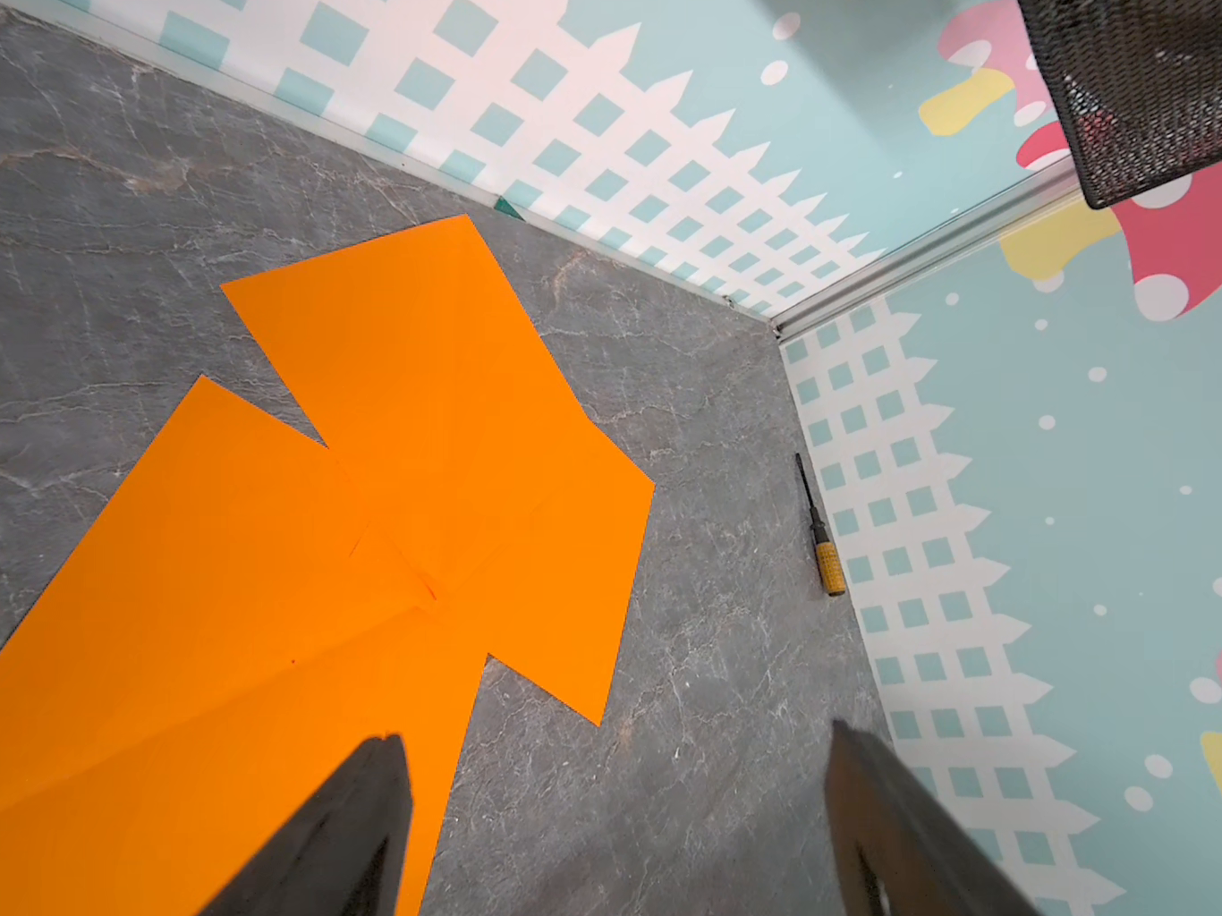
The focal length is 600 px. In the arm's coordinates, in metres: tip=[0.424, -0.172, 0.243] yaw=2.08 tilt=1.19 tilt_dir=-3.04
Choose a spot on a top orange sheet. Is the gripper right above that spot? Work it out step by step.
Top orange sheet: pixel (287, 595)
Spot straight below the gripper: (196, 813)
Error right in the picture: about 0.010 m
Error up in the picture: about 0.082 m
Picture right, in the arm's axes = (cos(yaw), sin(yaw)) = (cos(2.08), sin(2.08)) = (-0.487, 0.873)
Picture up, in the arm's axes = (-sin(yaw), cos(yaw)) = (-0.873, -0.487)
Move = error right * picture right + error up * picture up = 0.010 * (-0.487, 0.873) + 0.082 * (-0.873, -0.487) = (-0.076, -0.031) m
Goal = tip + move = (0.424, -0.172) + (-0.076, -0.031) = (0.348, -0.203) m
Distance to move = sqrt((-0.076)^2 + (-0.031)^2) = 0.082 m
Lined up (within 0.02 m)? 0.082 >= 0.02, so no
